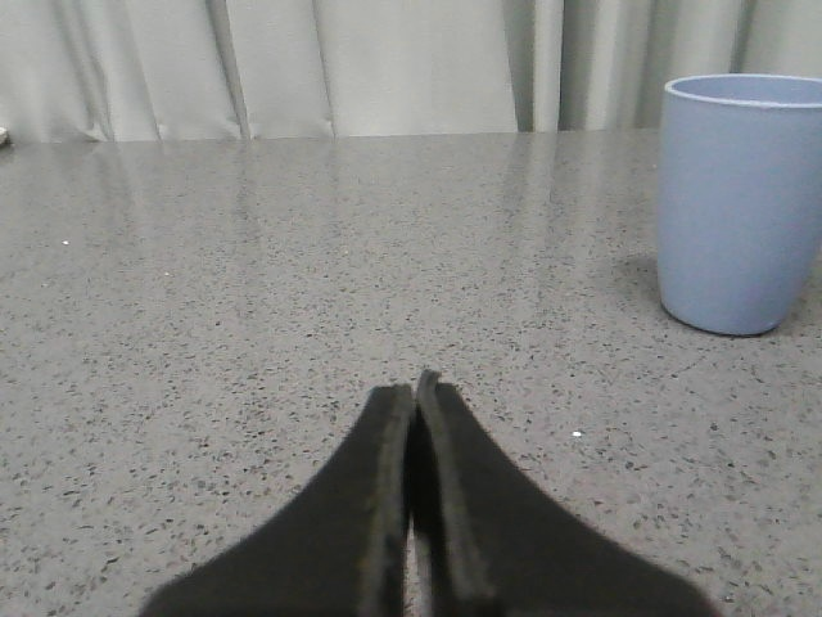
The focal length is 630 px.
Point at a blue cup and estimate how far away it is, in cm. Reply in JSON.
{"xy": [740, 154], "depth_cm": 24.3}
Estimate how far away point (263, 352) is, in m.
0.28
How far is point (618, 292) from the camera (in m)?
0.33
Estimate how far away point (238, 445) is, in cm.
22.8
